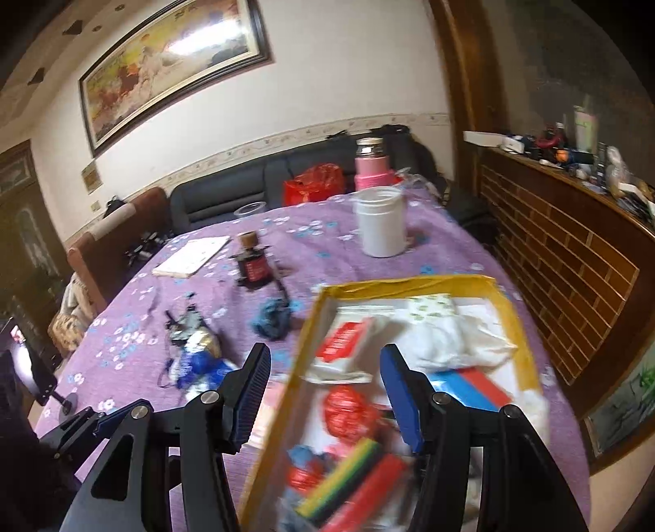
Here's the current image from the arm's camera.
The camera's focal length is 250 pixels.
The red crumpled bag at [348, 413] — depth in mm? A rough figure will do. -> Roughly 192 mm from the viewpoint.
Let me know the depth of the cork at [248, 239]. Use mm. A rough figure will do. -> The cork at [248, 239] sits about 400 mm away.
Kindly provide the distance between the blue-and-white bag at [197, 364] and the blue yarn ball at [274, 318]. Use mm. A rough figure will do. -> The distance is about 114 mm.
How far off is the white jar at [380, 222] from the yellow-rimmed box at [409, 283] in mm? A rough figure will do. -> Roughly 134 mm.
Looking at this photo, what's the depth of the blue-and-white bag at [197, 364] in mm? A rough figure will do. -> The camera is 266 mm from the blue-and-white bag at [197, 364].
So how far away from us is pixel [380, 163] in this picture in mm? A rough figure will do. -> Close to 475 mm.
